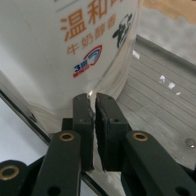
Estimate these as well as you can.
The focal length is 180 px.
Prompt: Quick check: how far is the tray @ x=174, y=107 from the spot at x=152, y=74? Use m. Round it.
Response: Roughly 0.04 m in a straight line.

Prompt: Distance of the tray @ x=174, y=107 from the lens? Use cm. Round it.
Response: It's about 17 cm away.

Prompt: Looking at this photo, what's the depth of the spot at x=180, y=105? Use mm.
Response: I'd estimate 174 mm.

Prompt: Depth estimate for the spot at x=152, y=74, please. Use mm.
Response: 188 mm from the camera.

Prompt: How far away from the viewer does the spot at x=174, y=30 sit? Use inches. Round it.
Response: Depth: 7 in.

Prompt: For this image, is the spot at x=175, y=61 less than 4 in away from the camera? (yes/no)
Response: no

